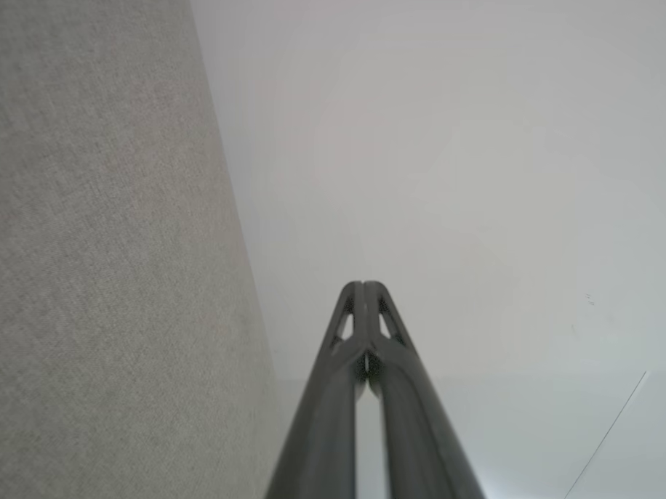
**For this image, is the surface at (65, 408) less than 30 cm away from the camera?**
yes

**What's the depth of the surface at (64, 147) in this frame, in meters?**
0.183 m

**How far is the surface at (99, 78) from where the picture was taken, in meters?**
0.206 m

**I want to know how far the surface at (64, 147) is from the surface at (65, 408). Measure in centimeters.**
12.7 cm

